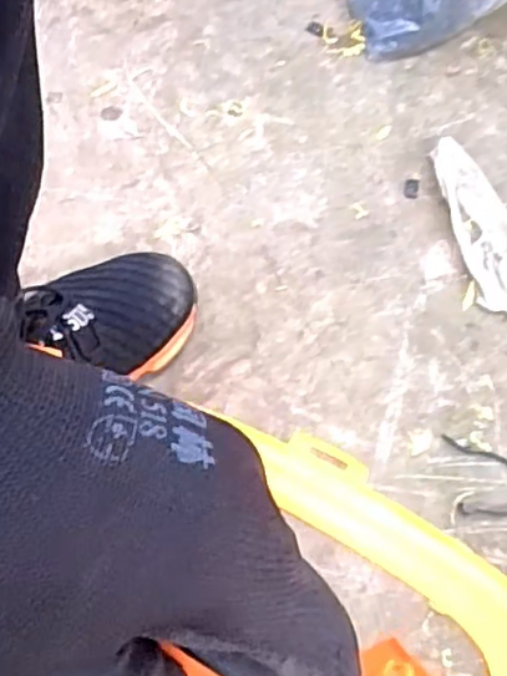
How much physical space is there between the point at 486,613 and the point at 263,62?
24.57 inches

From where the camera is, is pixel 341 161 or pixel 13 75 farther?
pixel 341 161

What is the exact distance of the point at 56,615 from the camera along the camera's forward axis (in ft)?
0.454

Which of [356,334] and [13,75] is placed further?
[356,334]

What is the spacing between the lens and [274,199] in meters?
0.677

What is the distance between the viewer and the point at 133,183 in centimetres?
67.1

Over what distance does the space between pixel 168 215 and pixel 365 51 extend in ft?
0.845

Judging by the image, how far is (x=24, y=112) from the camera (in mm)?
328

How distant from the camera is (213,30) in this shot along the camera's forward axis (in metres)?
0.725

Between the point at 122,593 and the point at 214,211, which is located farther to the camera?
the point at 214,211

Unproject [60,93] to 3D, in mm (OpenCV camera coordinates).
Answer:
(-184, -233, 693)

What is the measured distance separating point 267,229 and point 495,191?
0.211m

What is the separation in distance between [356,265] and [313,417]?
0.140m

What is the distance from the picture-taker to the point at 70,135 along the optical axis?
685 millimetres

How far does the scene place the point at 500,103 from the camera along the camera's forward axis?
2.371ft

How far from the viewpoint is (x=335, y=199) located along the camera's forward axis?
26.69 inches

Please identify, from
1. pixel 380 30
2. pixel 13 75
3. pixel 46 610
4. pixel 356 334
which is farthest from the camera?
pixel 380 30

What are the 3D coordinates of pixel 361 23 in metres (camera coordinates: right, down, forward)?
(0.104, -0.304, 0.713)

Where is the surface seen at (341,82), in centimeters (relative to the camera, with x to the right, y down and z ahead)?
(8.5, -24.6, 71.6)

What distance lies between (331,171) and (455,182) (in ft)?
0.359

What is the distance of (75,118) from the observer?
2.258 ft

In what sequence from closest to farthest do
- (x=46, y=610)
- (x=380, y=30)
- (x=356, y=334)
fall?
(x=46, y=610), (x=356, y=334), (x=380, y=30)

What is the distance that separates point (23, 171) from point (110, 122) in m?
0.334
